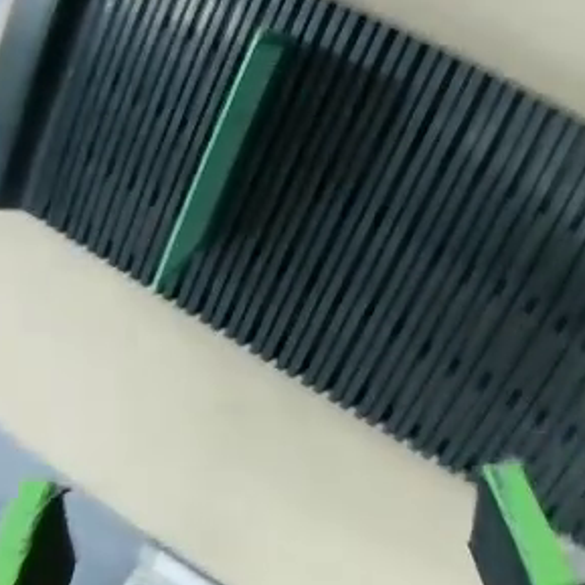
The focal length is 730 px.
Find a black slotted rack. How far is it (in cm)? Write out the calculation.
Position in the image: (446, 252)
Opposite edges: (318, 390), (495, 76)
Size in pixels = sqrt((495 - 318)**2 + (390 - 76)**2) = 360 px
Physical size ~ 17.4 cm
Depth = focal length * physical size / size in pixels = 730 * 17.4 / 360 = 35.3 cm
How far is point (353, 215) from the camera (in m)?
0.342
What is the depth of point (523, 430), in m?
0.331
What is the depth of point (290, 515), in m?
0.405
